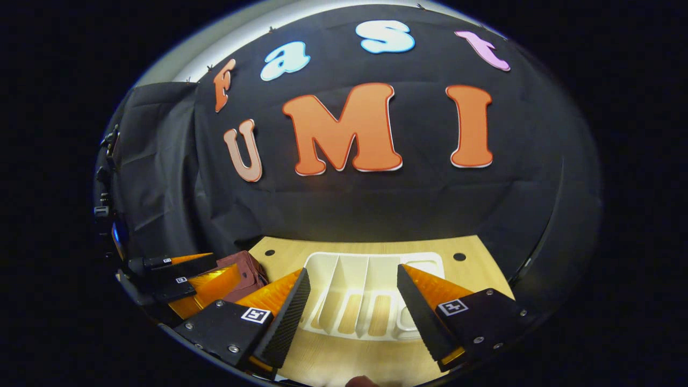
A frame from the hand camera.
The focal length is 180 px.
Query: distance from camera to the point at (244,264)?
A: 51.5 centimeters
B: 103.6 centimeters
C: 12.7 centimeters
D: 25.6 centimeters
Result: A
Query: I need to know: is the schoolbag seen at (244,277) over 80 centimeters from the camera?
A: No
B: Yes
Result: A
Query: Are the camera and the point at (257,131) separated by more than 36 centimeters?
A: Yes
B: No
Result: A
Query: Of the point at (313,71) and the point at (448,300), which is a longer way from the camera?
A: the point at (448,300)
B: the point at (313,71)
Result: B
